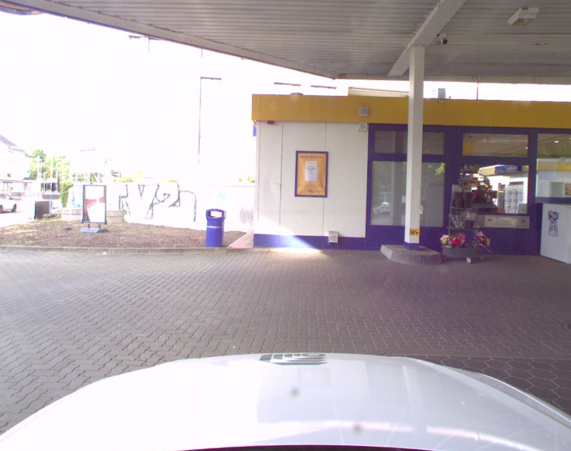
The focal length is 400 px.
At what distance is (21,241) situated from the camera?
36.2 feet

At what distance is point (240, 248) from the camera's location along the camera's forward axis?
935 centimetres

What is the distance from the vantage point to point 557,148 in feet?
40.0

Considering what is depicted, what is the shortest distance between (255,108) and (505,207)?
6.48m

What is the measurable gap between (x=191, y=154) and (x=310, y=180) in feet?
105

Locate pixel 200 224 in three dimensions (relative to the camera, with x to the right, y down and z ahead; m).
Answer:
(-3.29, -0.06, 15.59)

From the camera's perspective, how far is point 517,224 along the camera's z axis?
923 centimetres

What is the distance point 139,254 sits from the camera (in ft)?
30.8

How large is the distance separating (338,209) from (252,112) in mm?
2960

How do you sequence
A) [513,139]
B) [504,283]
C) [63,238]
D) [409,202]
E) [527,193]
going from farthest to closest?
[63,238] > [513,139] > [527,193] > [409,202] > [504,283]

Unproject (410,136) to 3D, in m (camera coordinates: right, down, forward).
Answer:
(2.63, -1.87, 8.40)

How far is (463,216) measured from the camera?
29.6 ft

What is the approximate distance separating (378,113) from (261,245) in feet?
13.2

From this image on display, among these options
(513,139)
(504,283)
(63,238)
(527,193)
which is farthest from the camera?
(63,238)

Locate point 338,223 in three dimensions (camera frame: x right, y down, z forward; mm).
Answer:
(1235, -69, 9337)

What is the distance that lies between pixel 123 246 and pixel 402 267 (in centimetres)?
677

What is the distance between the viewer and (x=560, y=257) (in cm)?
846

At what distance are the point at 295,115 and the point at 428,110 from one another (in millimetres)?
3044

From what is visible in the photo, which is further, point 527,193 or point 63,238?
point 63,238

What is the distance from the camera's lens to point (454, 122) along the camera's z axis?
902 centimetres

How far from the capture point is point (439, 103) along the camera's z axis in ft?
29.5

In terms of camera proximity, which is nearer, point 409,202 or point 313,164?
point 409,202

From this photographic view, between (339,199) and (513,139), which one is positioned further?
(513,139)
